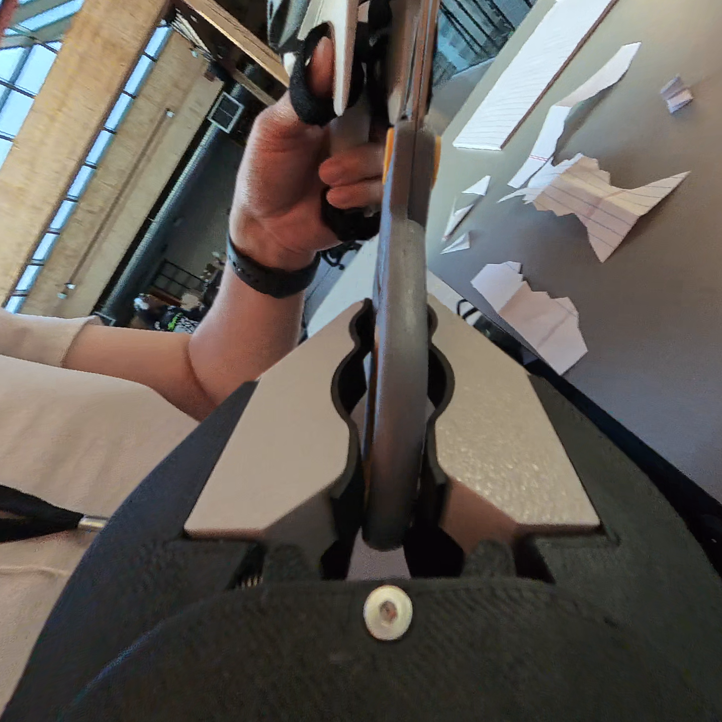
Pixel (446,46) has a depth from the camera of 449.4 centimetres.
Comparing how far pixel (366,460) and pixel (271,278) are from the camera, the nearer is pixel (366,460).
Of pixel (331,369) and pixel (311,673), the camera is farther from pixel (331,369).
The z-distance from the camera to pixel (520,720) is 4.4 centimetres.
